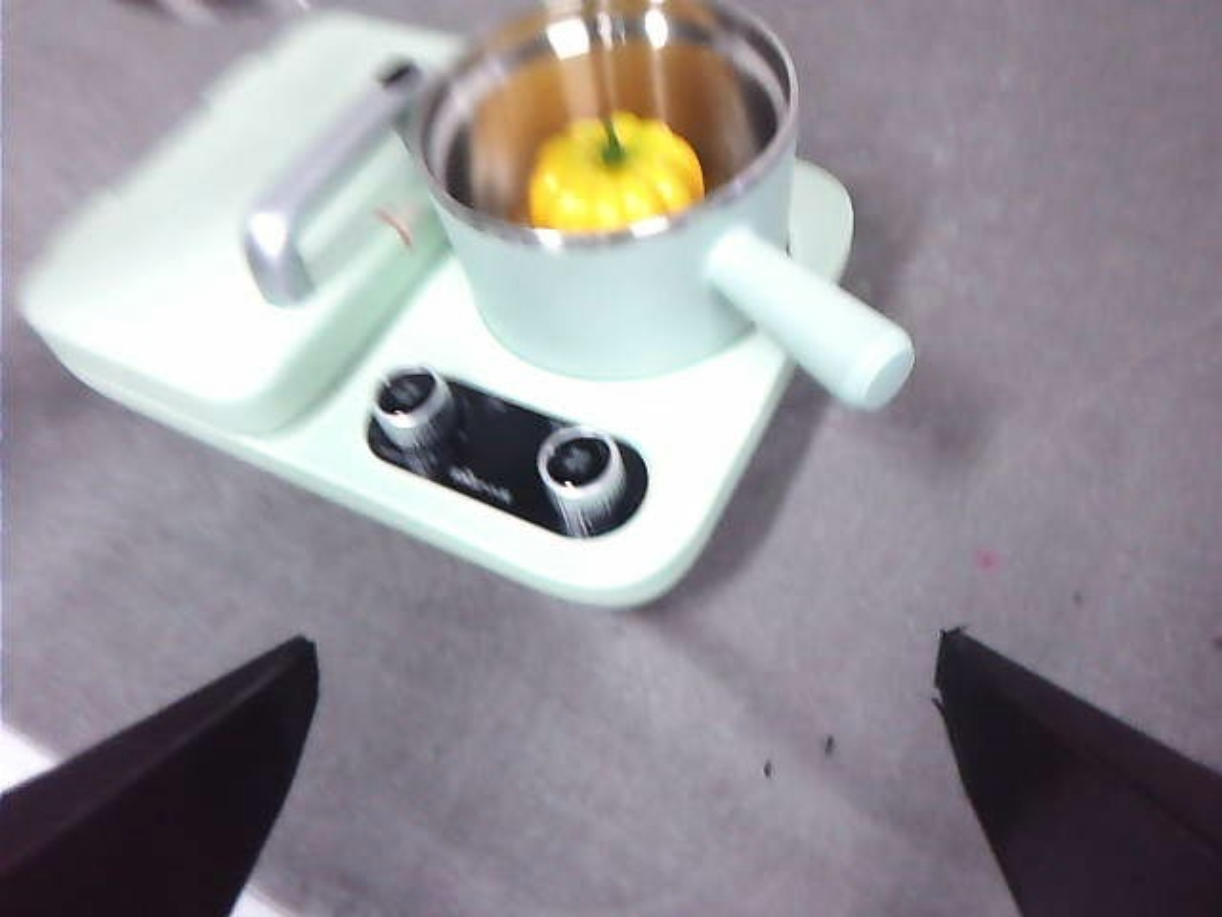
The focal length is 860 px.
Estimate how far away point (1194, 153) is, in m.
0.495
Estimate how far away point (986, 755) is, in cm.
10.7
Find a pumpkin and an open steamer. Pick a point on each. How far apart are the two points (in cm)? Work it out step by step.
Pumpkin: pixel (611, 172), depth ≈ 36.9 cm
Open steamer: pixel (611, 287), depth ≈ 33.3 cm
Offset in the image plane ≈ 5.6 cm
Depth offset = 36.9 - 33.3 = 3.6 cm
Distance = sqrt(offset in the image plane^2 + depth offset^2) = sqrt(5.6^2 + 3.6^2) = 6.7 cm
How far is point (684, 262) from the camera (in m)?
0.330
